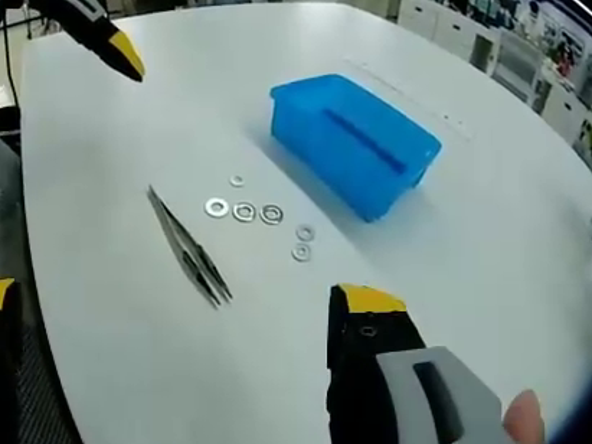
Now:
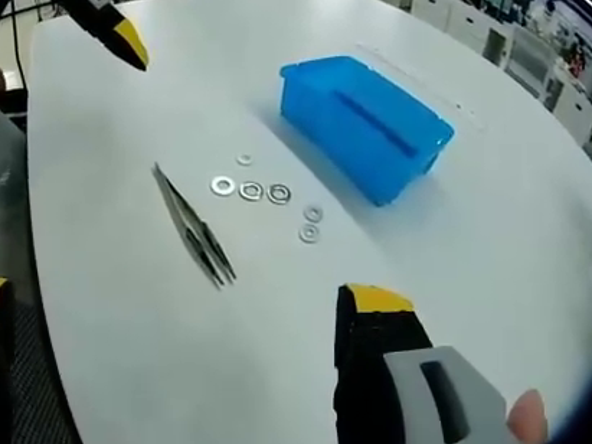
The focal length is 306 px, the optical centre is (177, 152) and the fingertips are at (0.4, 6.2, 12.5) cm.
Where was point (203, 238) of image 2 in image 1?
[199, 261]
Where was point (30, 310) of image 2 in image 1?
[30, 329]
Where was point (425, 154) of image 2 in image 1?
[414, 170]
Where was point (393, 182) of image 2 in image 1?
[383, 198]
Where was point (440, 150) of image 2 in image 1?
[428, 164]
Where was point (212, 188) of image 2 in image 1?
[206, 210]
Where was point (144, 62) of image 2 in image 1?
[140, 73]
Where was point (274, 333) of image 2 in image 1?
[269, 350]
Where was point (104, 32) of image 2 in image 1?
[99, 44]
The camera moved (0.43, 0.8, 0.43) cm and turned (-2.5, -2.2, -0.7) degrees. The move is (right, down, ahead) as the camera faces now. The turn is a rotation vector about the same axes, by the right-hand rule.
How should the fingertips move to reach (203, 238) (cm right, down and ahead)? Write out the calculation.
Same point in image 1: (199, 261)
Lens distortion: small
With the camera's turn undone = (199, 261) rotated by (2.5, 2.2, 0.7) degrees = (209, 247)
Disparity in y = 247 - 238 = 9 px, too small to triangulate
Depth by eye ≈ 21.0 cm
Right of the camera ≈ 1.8 cm
Down from the camera ≈ 6.1 cm
Offset = (right, down, depth) - fingertips = (1.8, 6.1, 21.0) - (0.4, 6.2, 12.5) = (1.4, -0.1, 8.5) cm
Would the fingertips close on that exact spot? no
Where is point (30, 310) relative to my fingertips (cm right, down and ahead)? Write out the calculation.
Same point in image 1: (30, 329)
Lens distortion: too large to triangulate
Depth by eye ≈ 18.2 cm
Right of the camera ≈ -10.7 cm
Down from the camera ≈ 11.5 cm
Offset = (right, down, depth) - fingertips = (-10.7, 11.5, 18.2) - (0.4, 6.2, 12.5) = (-11.1, 5.3, 5.7) cm
Would the fingertips close on that exact spot? no
